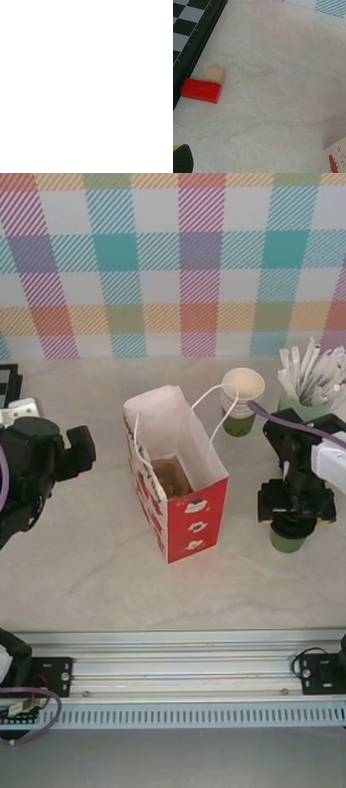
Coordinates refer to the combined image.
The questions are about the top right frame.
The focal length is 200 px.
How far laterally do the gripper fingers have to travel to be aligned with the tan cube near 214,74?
Left: 14.0 centimeters.

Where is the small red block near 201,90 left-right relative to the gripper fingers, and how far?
Left: 16.0 centimeters.

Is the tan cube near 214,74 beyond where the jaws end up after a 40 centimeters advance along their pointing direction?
Nope.

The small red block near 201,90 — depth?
36.5 centimeters.

